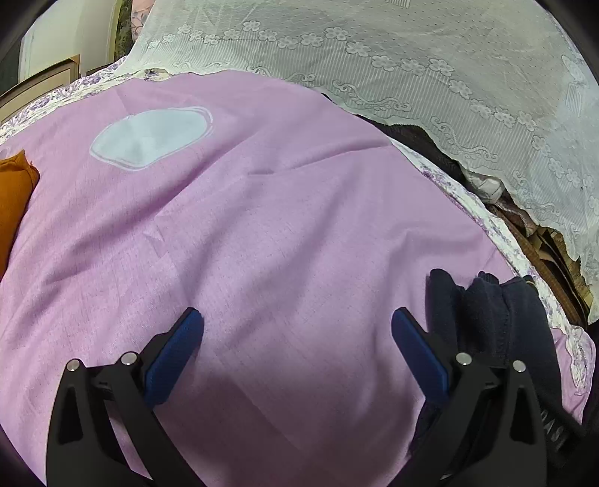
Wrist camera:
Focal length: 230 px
how far the spot at (403,202) from the spot at (206,147)
I need it in centimeters. Number only. -> 23.6
Work out how far the spot at (403,202) is from the camera's viewpoint. I need it in centimeters. Number only. -> 25.9
What's the z-distance of the spot at (142,263) from the camera (centimeters)? Number only. -> 12.2
depth of the spot at (194,226)
I need it in centimeters. Number only. -> 14.6
How much is the distance from the spot at (142,263) to the spot at (341,351) (centimeters)? Number only. -> 13.8
What is the distance between the camera and the spot at (341,351) (centimeters)? Number only. -> 13.3
How far does the spot at (453,269) lie from the point of view of this shot (centimeters)? Number only. -> 21.6
